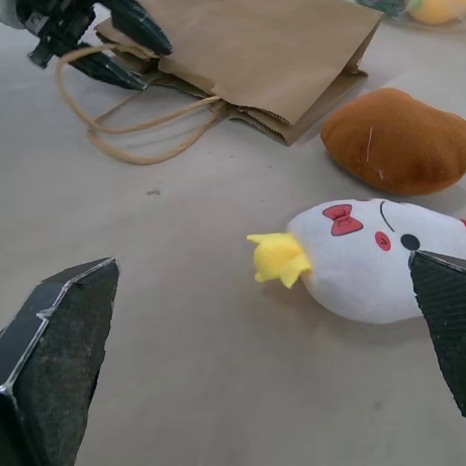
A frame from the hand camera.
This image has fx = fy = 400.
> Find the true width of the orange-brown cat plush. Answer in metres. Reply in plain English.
Around 0.059 m across.
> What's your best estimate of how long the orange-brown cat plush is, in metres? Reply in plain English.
around 0.091 m
